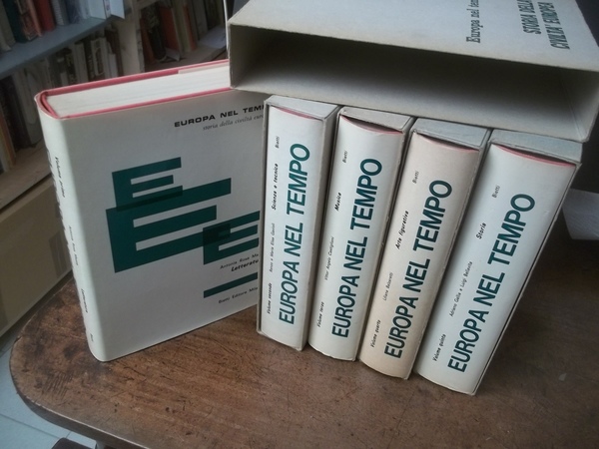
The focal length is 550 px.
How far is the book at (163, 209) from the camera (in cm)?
43.9
